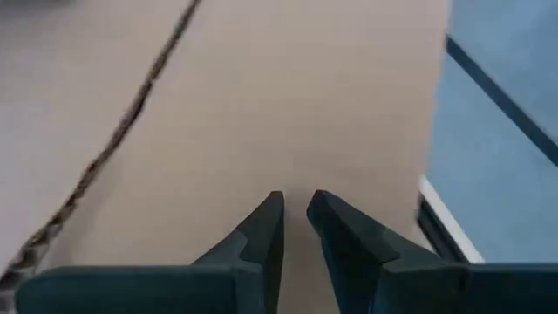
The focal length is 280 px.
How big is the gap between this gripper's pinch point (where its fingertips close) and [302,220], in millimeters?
13

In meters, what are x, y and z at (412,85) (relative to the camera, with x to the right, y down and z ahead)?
(0.068, -0.036, 0.141)

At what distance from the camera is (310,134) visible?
0.134 meters

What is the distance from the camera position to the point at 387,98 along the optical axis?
0.139 metres

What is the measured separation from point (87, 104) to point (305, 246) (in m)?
0.131

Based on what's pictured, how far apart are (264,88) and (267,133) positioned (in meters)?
0.025

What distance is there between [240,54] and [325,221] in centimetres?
10.2

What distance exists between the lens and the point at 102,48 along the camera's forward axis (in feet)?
0.524

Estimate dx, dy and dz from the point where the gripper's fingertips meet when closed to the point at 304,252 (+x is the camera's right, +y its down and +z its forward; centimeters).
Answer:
(0.1, 2.0, 0.6)

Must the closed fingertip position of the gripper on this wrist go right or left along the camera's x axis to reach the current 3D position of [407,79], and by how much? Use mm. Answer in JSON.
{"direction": "right", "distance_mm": 55}

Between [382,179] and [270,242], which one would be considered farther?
[382,179]

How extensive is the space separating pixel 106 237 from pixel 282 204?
0.082 m

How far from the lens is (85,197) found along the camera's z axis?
0.129m

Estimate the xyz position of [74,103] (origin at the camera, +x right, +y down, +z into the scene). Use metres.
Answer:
(-0.106, -0.029, 0.147)

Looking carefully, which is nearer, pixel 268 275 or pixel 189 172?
pixel 268 275

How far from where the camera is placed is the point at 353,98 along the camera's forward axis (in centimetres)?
13.9

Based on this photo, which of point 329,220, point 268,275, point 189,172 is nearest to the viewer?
point 268,275

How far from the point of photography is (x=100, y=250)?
4.74 inches

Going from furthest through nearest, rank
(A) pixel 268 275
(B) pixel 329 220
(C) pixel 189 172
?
(C) pixel 189 172
(B) pixel 329 220
(A) pixel 268 275

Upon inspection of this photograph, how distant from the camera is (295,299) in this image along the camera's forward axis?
10.9cm

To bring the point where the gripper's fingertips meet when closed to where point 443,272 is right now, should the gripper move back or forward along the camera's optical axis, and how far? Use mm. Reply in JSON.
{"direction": "back", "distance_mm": 69}

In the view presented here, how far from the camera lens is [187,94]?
0.145m

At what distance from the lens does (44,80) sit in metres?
0.153

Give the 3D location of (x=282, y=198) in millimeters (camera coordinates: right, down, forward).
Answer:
(2, 14, 99)

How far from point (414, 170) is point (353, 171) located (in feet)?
0.089

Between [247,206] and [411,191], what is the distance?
0.072 m

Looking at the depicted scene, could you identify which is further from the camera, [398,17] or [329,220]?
[398,17]
